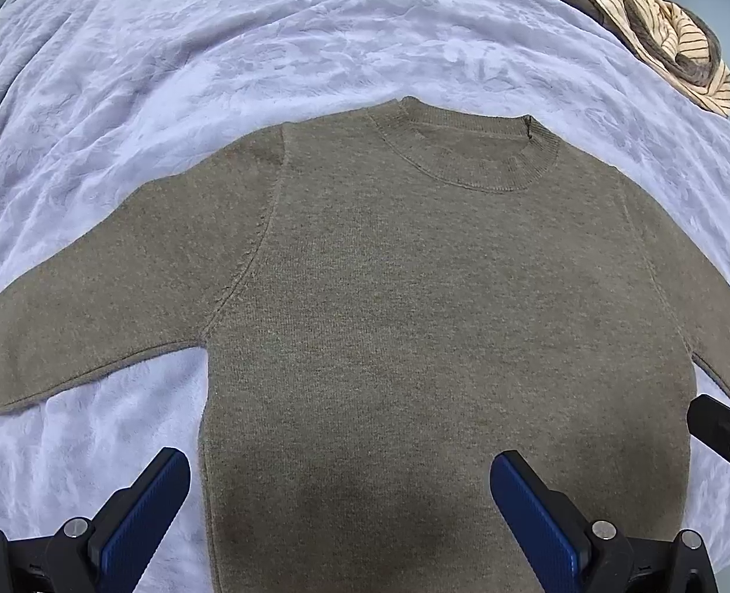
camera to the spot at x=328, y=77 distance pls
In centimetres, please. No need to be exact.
The camera is 31 cm from the spot at x=328, y=77.

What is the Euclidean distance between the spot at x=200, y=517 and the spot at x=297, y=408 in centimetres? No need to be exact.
Looks like 11 cm.

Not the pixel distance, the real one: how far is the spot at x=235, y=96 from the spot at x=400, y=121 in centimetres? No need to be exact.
~16 cm

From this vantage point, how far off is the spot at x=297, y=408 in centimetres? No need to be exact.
Maybe 23 cm.

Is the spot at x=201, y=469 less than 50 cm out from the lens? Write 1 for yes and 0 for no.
1

